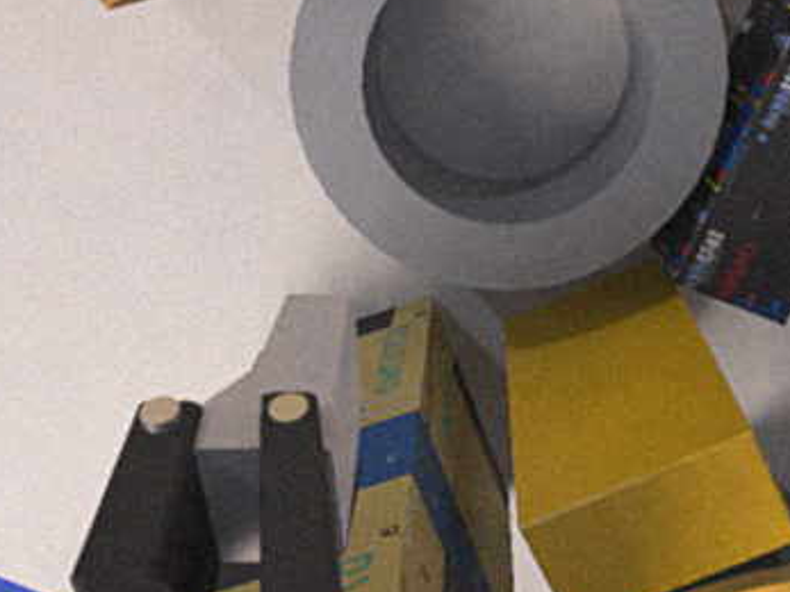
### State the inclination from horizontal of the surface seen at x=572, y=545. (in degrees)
0

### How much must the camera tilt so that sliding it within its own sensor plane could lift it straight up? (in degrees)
68

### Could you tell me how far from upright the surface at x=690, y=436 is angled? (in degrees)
0

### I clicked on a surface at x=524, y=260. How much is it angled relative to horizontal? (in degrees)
0

